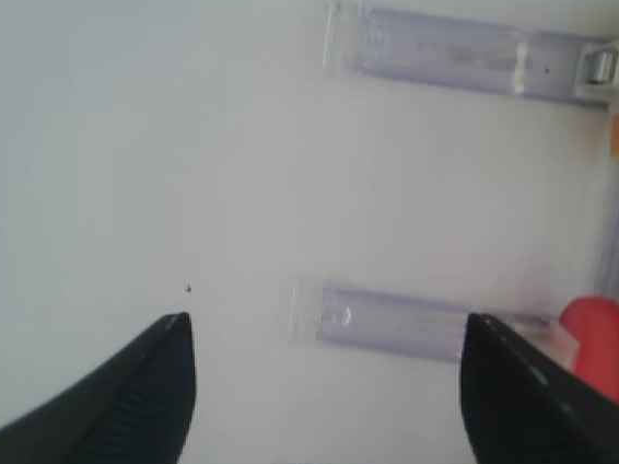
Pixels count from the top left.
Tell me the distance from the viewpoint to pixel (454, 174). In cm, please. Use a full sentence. Measured from the camera, pixel (454, 174) is 29.9 cm away.
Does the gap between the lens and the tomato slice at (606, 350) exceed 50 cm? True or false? False.
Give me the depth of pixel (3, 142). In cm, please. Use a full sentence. The depth of pixel (3, 142) is 31.5 cm.
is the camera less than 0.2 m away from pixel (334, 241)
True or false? False.
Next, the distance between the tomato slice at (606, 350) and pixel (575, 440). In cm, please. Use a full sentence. A straight line from the tomato slice at (606, 350) to pixel (575, 440) would be 19.5 cm long.
